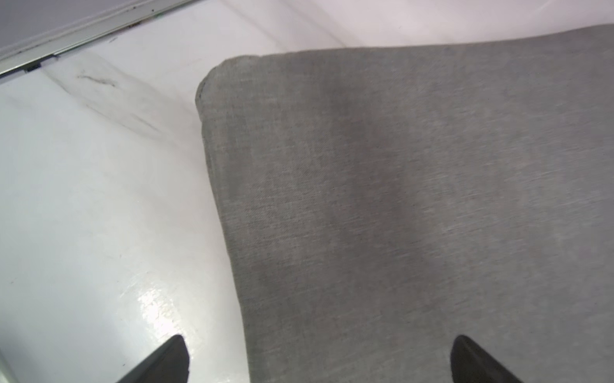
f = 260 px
Estimate the camera's range to point (x=491, y=20).
A: 123 mm
B: 233 mm
C: 65 mm
D: 35 mm
B: 233 mm
If I drew a straight line from point (x=400, y=167) to point (x=120, y=256), how long would it be?
A: 739 mm
B: 279 mm
C: 454 mm
D: 172 mm
D: 172 mm
quick q: point (x=67, y=146) under 300 mm from the cam?
A: No
B: Yes
B: Yes
Estimate the distance between the camera and point (x=402, y=363).
A: 833 mm
B: 135 mm
C: 454 mm
D: 248 mm
B: 135 mm
Estimate the camera's range to point (x=120, y=256).
A: 79 mm
B: 39 mm
C: 19 mm
D: 159 mm
D: 159 mm
How far is it from point (x=539, y=203) over to point (x=491, y=20)?
A: 122 mm
B: 87 mm
C: 243 mm
D: 172 mm
D: 172 mm
What's the camera depth reading for point (x=400, y=167)?
A: 719 mm
B: 332 mm
C: 154 mm
D: 1557 mm
C: 154 mm
